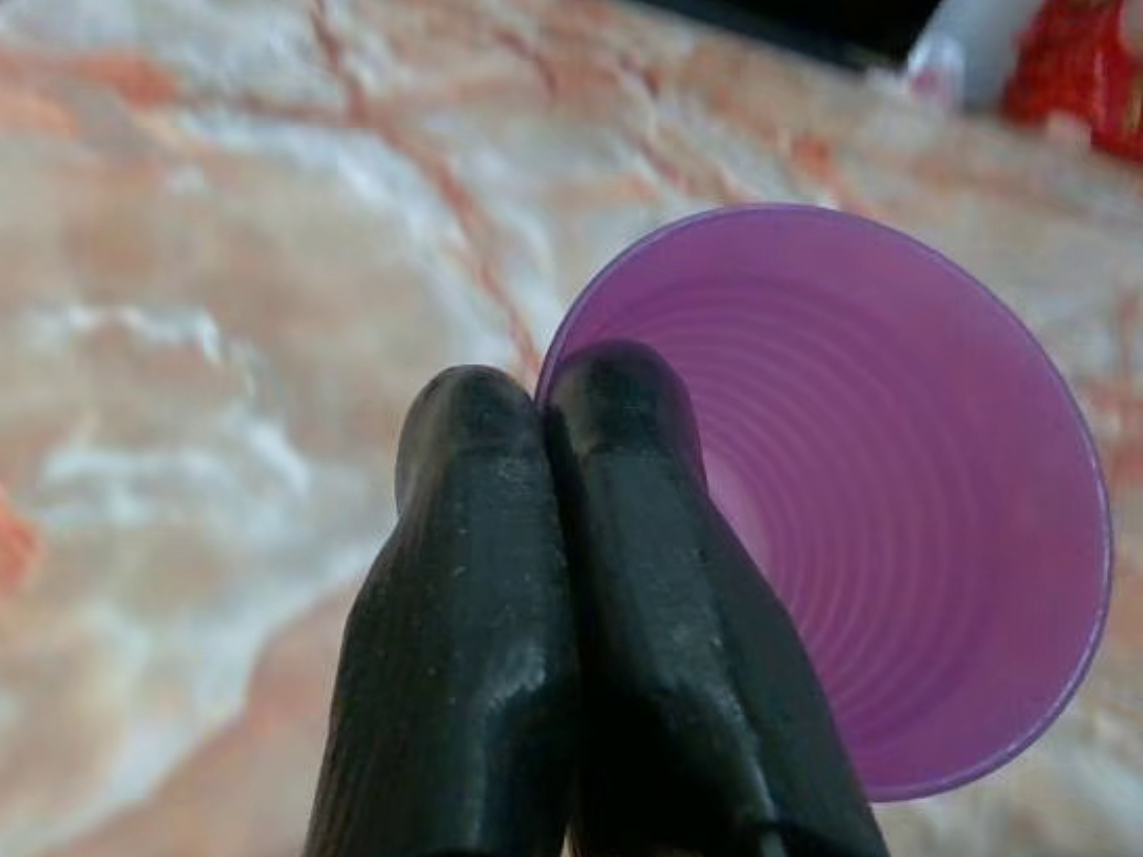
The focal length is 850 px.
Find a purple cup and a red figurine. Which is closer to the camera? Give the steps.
Purple cup: pixel (902, 466), depth ≈ 13.5 cm
Red figurine: pixel (1074, 84), depth ≈ 103.9 cm
Depths: 13.5 < 103.9
Answer: purple cup
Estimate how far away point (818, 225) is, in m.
0.123
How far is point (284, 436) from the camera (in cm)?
27.8
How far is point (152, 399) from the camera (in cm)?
27.5
